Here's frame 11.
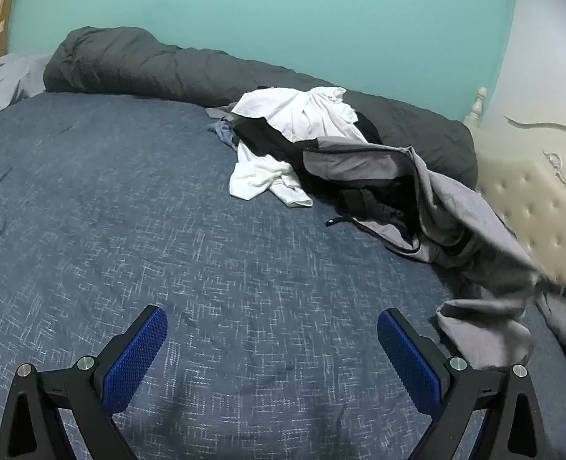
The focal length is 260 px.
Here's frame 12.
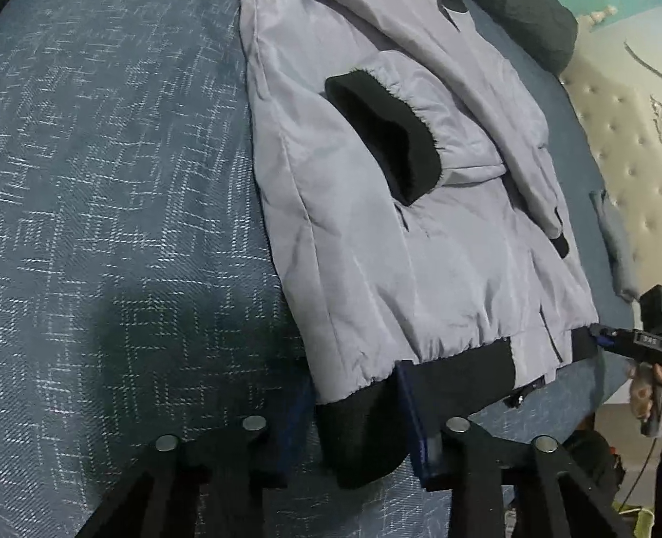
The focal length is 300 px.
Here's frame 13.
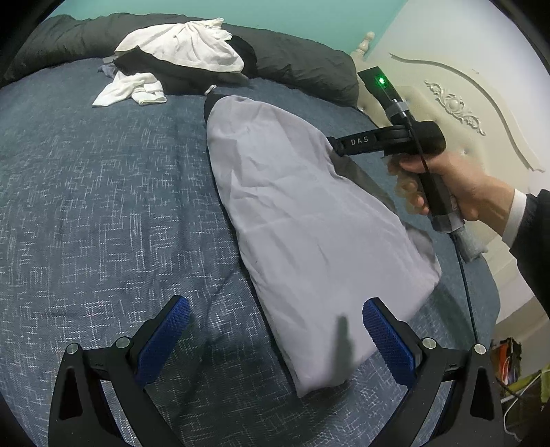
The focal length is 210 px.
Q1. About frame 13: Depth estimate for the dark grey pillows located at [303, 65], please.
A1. 67cm

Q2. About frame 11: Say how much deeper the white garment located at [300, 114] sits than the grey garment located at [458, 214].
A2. 21cm

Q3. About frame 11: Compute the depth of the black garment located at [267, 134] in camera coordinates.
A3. 50cm

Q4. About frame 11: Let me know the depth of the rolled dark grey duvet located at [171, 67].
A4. 63cm

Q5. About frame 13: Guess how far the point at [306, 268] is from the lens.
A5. 15cm

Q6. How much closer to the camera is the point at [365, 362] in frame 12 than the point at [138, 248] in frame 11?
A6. 13cm

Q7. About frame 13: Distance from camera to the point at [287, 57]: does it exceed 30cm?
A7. yes

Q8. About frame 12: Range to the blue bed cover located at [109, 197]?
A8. 10cm

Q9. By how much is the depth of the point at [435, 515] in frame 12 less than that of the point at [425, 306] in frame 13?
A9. 11cm

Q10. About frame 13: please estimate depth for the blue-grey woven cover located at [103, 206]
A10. 14cm

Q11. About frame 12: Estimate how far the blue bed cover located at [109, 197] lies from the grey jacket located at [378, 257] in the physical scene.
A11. 12cm

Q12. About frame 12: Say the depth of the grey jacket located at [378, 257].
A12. 13cm

